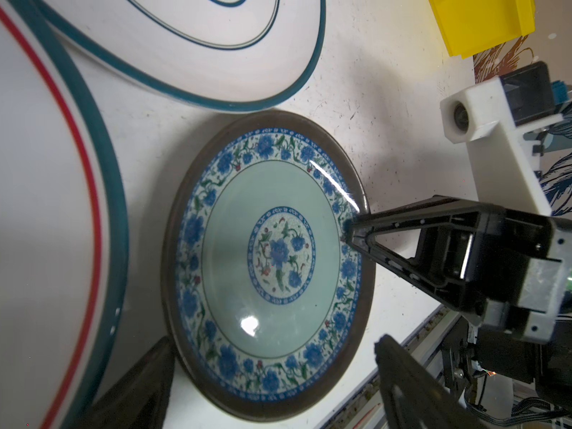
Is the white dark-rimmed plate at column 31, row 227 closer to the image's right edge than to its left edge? No.
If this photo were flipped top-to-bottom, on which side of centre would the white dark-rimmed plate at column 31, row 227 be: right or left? Left.
